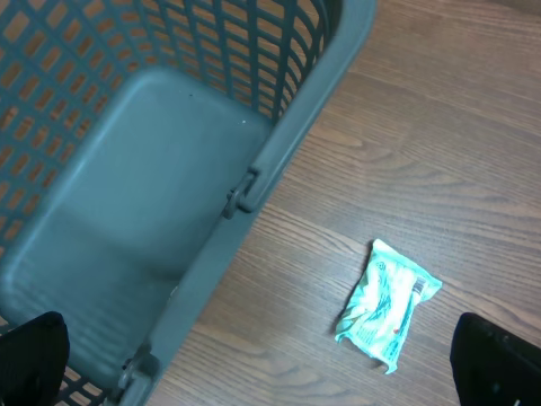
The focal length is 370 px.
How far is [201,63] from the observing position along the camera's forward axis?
42.0 cm

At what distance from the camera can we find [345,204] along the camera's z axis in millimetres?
460

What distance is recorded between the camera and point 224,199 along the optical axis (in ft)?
1.47

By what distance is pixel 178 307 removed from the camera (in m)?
0.17

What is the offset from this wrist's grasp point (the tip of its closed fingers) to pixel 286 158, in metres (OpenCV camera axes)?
(0.013, -0.056, 0.089)

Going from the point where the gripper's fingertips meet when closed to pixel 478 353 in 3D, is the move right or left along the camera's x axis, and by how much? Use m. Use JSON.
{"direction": "right", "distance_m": 0.050}

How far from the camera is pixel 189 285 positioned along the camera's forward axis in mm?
175

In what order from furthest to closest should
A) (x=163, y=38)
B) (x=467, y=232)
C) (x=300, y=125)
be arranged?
(x=467, y=232) → (x=163, y=38) → (x=300, y=125)

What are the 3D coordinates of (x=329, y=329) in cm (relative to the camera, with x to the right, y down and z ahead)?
(6.9, 14.8, 43.1)

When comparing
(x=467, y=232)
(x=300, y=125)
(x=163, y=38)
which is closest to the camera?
(x=300, y=125)

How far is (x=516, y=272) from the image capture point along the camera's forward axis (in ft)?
1.44

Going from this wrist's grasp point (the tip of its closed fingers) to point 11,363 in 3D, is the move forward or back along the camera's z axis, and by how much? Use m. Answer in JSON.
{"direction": "back", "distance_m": 0.023}

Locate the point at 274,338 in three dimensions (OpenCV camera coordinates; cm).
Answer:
(0.4, 16.0, 43.1)

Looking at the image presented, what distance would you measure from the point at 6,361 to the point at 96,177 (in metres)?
0.43

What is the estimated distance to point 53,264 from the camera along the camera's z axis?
0.44m

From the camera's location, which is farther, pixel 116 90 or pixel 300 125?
pixel 116 90

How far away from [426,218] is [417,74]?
19.2cm

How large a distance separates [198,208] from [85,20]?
232mm

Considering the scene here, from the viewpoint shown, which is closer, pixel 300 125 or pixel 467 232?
pixel 300 125

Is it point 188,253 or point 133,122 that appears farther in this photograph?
point 133,122

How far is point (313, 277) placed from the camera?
443 mm

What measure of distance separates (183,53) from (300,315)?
0.34m

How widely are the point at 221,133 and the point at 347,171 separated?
0.548 ft

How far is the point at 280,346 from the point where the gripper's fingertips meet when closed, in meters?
0.36

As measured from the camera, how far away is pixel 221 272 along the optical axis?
17.7cm

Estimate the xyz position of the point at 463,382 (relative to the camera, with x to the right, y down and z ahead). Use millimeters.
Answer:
(44, 41, 86)

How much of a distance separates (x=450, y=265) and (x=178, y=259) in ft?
1.06
